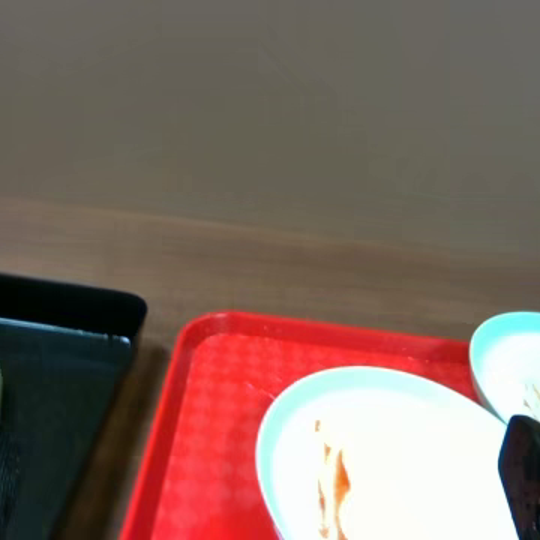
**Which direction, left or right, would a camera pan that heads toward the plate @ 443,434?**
right

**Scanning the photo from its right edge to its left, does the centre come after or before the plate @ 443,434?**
after

